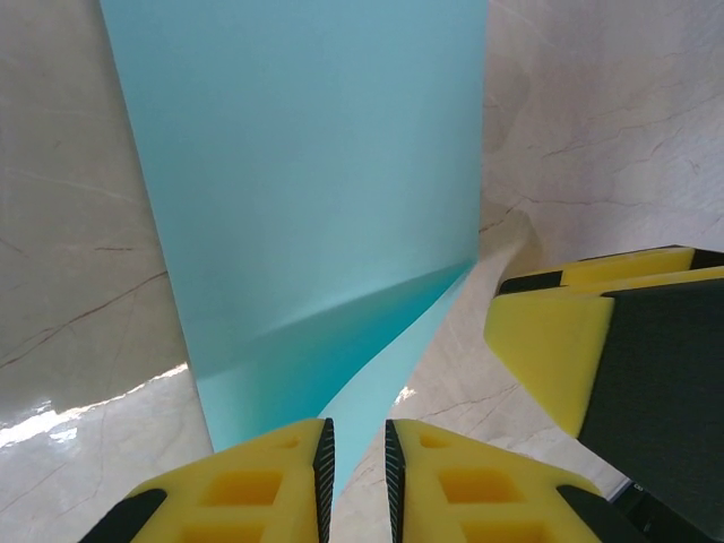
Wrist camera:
**Question:** Project the fingertip-to-thin light turquoise paper sheet near [308, 132] vector onto the approach axis: how long is it? Tell me briefly.
**Answer:** Something like 1.6 inches.

**Question:** Determine the lateral and vertical displacement of the end effector required to align it with the thin light turquoise paper sheet near [308, 132] in the gripper's own frame. Reply in plain English.
**Answer:** Needs 0.5 inches left and 2.2 inches up to point at the thin light turquoise paper sheet near [308, 132].

